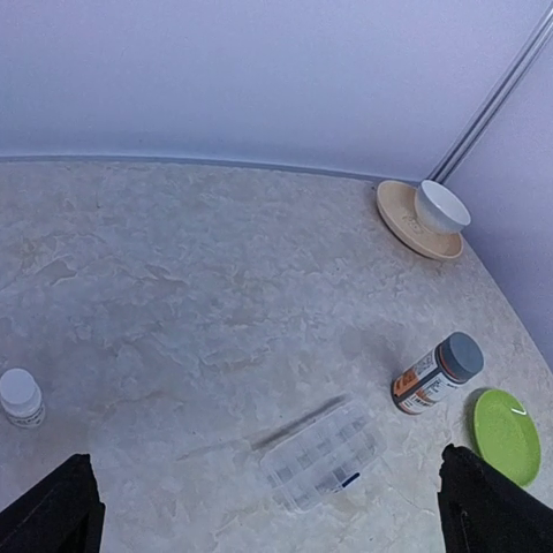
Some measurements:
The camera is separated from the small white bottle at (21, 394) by 0.248m.
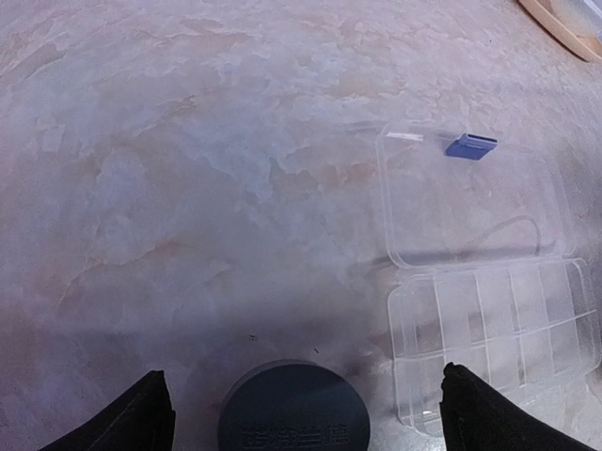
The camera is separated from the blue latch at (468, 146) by 0.167m.
